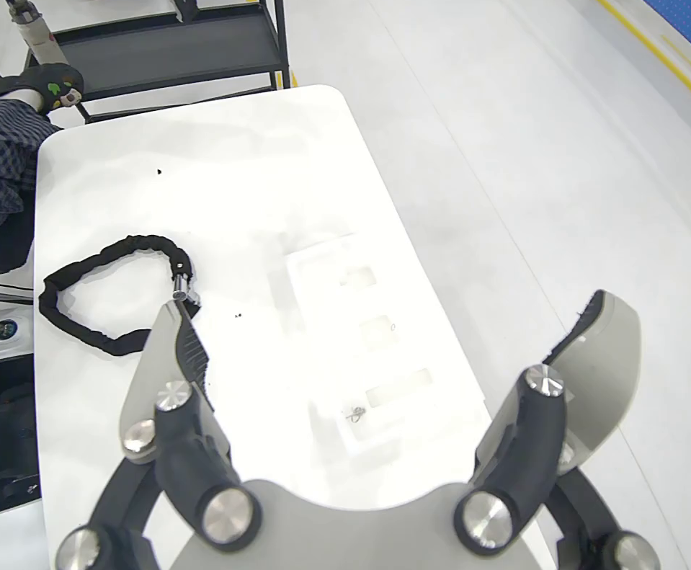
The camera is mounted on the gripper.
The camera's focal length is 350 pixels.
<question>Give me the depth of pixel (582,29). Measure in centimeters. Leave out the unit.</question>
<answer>191.6</answer>
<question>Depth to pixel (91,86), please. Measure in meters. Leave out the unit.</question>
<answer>0.960</answer>
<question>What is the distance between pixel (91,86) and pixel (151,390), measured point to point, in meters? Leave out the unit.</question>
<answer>1.238</answer>
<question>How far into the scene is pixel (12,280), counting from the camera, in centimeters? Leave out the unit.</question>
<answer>93.2</answer>
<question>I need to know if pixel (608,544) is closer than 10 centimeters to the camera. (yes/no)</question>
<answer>yes</answer>
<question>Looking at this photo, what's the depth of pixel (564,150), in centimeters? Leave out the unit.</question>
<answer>150.6</answer>
